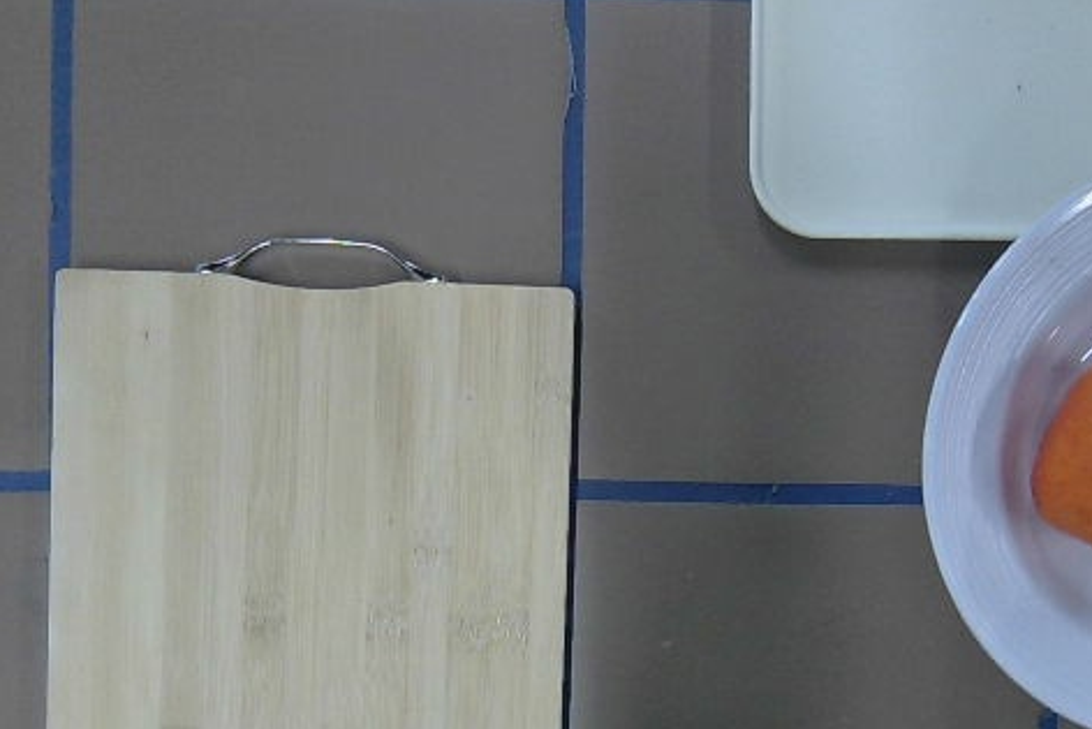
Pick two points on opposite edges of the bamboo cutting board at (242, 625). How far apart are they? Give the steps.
Real span ≈ 24.1 cm
Edge pixels: (51, 620), (562, 636)
Apparent span = √((562 − 51)² + (636 − 620)²) = 511 px
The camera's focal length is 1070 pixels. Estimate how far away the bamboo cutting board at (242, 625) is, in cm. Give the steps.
Depth = focal length × real span / apparent span = 1070 × 24.1 / 511 = 50.5 cm
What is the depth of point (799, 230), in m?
0.506
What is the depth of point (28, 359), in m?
0.511
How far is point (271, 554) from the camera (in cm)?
50.7
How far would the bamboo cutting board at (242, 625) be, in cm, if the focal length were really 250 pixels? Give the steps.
Depth = focal length × real span / apparent span = 250 × 24.1 / 511 = 11.8 cm
